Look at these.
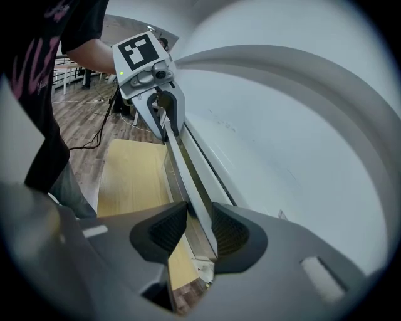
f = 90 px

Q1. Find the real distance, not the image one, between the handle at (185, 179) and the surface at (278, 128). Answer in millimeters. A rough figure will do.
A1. 484

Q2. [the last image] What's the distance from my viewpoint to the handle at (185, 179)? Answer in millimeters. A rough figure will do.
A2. 129

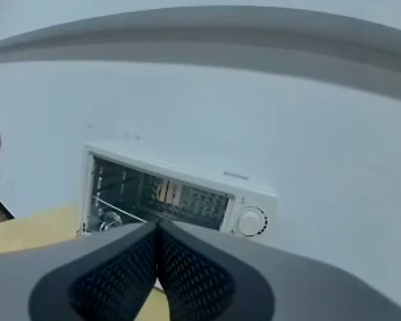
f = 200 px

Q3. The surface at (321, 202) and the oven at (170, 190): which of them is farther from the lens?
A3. surface at (321, 202)

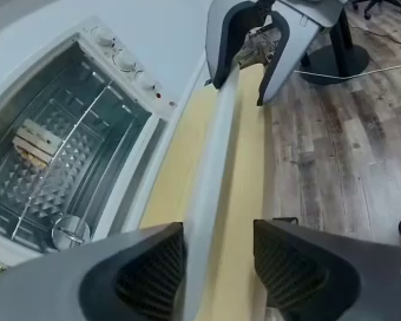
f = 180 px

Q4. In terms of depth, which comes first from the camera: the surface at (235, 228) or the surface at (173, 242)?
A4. surface at (173, 242)

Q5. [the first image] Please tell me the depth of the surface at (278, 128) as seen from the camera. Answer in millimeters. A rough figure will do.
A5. 367

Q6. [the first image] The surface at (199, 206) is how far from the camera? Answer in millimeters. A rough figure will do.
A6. 109

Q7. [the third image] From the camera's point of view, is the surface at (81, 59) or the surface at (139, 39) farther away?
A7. surface at (139, 39)

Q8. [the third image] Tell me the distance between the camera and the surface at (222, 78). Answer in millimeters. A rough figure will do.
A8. 175

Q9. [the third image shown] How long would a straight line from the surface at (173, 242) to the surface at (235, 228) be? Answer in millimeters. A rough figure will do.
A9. 92

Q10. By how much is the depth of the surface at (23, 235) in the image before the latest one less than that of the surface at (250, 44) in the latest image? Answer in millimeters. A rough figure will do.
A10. 1071

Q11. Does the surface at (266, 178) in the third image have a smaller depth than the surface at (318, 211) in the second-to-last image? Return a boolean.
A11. true

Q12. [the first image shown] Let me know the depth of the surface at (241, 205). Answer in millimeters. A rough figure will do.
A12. 115

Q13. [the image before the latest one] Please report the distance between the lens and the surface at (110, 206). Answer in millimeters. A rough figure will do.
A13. 539

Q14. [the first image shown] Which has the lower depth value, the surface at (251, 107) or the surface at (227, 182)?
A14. surface at (227, 182)

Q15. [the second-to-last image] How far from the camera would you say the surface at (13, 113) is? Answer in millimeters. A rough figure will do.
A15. 1125

